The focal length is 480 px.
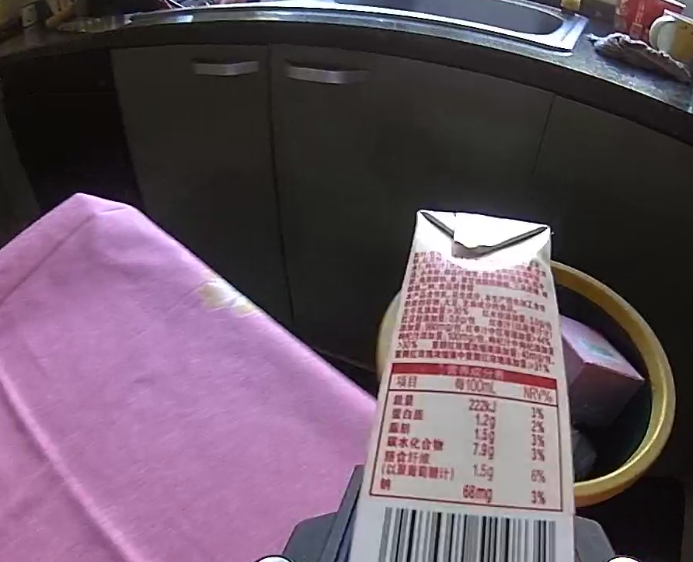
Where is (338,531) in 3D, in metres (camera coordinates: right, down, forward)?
(-0.003, 0.046, 0.081)

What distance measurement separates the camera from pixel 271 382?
25.9cm

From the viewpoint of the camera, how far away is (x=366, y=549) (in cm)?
6.5

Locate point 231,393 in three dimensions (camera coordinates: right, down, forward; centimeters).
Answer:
(-6.4, 5.9, 25.3)

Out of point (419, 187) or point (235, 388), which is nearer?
point (235, 388)

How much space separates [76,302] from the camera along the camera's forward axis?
1.018ft

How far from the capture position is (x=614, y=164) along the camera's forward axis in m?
0.500

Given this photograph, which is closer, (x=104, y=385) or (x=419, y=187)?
(x=104, y=385)

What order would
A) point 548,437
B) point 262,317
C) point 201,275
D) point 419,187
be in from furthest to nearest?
point 419,187
point 201,275
point 262,317
point 548,437

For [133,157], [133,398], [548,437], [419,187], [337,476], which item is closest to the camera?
[548,437]

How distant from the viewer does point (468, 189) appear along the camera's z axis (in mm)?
634

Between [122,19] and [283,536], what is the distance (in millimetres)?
986

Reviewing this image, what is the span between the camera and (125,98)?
2.749ft

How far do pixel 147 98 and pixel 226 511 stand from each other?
2.723 feet

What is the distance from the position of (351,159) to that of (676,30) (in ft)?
1.824

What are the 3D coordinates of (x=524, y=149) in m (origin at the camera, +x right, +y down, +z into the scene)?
(0.212, -0.171, 0.554)

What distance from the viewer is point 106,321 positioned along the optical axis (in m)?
0.297

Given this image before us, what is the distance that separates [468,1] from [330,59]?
411mm

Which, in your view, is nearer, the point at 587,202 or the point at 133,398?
the point at 133,398

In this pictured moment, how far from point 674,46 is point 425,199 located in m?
0.483

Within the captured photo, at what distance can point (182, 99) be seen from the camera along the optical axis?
77.8cm

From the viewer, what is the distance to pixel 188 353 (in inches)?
10.83

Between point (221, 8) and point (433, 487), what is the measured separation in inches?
33.22
